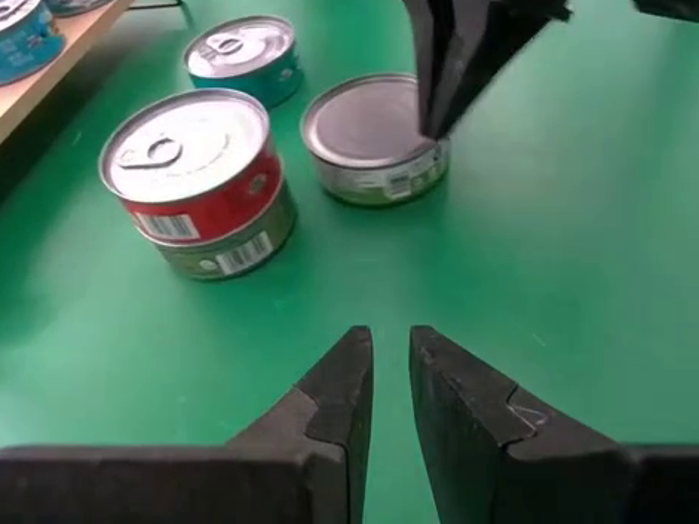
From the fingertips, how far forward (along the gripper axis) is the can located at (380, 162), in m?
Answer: 0.162 m.
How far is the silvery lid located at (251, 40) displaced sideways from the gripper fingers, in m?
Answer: 0.082 m left.
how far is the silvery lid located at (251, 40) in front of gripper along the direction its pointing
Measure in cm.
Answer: 29.4 cm.
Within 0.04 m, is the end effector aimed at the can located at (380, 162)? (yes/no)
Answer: Yes.
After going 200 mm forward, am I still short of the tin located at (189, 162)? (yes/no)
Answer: No.
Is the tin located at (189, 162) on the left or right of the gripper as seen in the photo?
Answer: Left.
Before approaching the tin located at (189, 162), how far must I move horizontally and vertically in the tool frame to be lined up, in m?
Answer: 0.087 m left, 0.021 m up.
